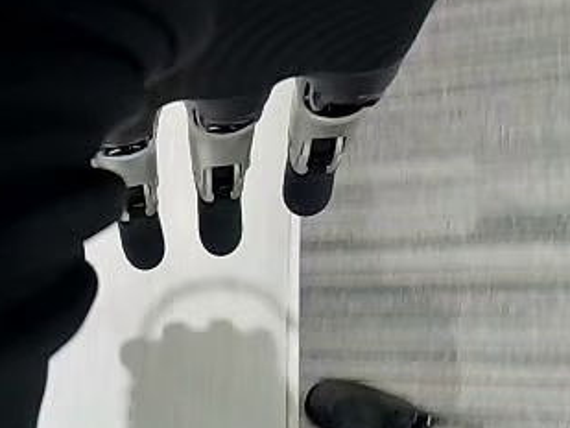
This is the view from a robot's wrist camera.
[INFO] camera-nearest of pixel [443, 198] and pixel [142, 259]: Pixel [142, 259].
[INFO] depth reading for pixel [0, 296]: 5.3 cm.
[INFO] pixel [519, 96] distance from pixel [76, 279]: 70.1 cm.
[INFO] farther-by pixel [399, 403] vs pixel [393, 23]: 49.5 cm.
